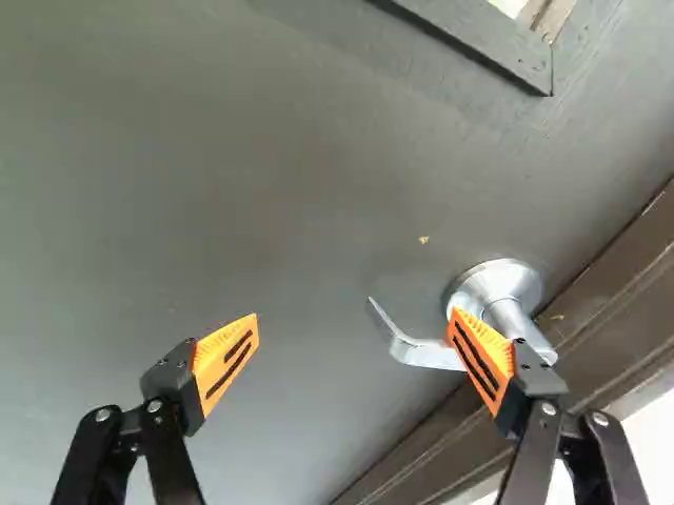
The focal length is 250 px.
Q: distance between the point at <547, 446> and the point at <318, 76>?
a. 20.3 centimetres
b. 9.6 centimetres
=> a
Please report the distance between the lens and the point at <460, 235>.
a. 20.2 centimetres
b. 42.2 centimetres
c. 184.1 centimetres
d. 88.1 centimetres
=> a
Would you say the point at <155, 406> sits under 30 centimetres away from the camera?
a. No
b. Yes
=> b
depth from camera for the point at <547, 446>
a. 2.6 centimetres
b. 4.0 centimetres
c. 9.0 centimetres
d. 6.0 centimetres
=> c
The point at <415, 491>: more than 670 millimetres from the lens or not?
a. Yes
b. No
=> b
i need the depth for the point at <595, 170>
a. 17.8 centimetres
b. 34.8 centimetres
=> a
